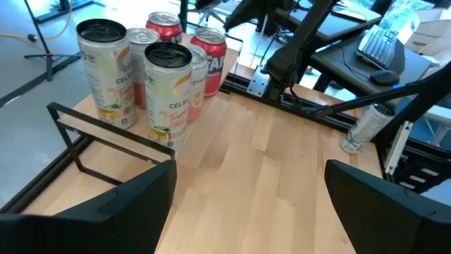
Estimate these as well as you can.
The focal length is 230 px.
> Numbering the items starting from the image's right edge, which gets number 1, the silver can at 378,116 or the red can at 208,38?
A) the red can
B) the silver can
B
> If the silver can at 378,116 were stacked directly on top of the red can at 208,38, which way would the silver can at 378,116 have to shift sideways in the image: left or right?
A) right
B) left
B
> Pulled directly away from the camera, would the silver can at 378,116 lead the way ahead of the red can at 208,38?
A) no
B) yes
B
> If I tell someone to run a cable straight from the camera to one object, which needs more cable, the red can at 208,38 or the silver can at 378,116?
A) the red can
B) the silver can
B
